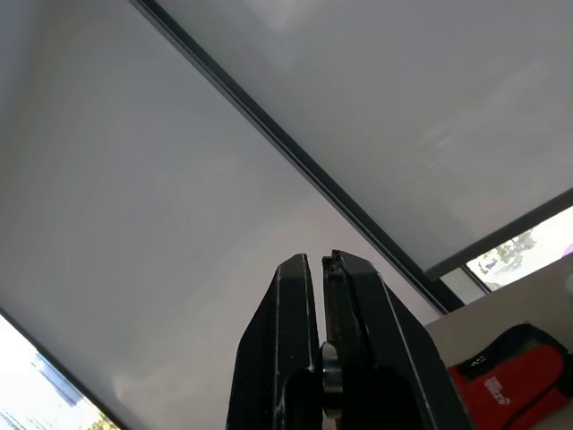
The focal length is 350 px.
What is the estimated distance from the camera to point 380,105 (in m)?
0.672

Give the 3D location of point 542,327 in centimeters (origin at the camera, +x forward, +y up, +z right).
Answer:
(42.2, -13.5, 31.4)

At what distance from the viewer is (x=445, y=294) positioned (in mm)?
789

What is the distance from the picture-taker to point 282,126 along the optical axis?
798mm

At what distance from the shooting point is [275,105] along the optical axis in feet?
2.564

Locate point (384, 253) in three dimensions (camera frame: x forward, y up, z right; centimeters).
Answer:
(80.5, -8.8, 23.3)

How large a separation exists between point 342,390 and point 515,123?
670mm

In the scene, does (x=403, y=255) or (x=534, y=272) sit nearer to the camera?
(x=534, y=272)

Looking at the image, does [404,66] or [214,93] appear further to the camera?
[214,93]

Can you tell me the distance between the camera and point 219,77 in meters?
0.798

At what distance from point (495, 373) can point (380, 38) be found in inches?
21.09

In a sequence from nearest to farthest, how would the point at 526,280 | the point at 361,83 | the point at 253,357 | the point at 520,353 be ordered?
the point at 253,357, the point at 520,353, the point at 526,280, the point at 361,83

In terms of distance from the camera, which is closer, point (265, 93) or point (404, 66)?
point (404, 66)

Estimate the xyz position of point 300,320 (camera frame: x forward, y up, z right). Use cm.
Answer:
(6.8, -2.0, 0.4)

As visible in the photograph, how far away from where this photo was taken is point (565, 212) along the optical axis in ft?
2.038

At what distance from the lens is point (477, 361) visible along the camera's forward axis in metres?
0.442

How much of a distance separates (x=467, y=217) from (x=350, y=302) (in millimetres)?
720

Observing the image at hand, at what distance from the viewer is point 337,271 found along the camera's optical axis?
3.34 inches

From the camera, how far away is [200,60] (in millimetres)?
791

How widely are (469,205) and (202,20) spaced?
67.4 centimetres

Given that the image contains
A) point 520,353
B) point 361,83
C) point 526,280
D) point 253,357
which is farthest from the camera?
point 361,83

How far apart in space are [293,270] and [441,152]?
26.11 inches

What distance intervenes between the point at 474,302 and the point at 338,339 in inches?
22.90
